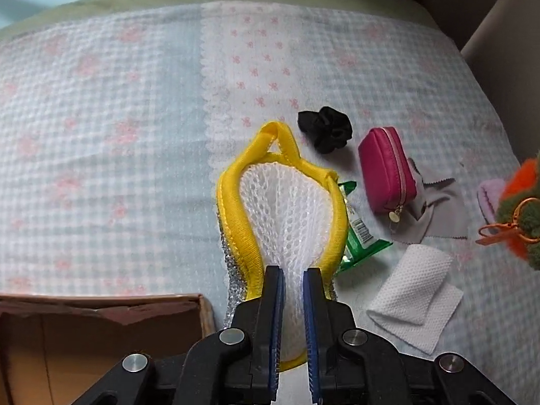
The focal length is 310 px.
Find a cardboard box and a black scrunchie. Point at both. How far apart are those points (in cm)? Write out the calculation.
Cardboard box: pixel (53, 346), depth ≈ 25.3 cm
Black scrunchie: pixel (328, 127), depth ≈ 37.9 cm
Difference in the image plane ≈ 41.1 cm
Depth difference = 37.9 − 25.3 = 12.6 cm
Total distance = √(difference in the image plane² + depth difference²) = √(41.1² + 12.6²) = 43.0 cm
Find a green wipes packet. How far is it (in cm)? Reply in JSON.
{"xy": [362, 245], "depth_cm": 32.6}
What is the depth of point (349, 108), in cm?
44.3
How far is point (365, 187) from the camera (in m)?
0.394
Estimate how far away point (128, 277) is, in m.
0.311
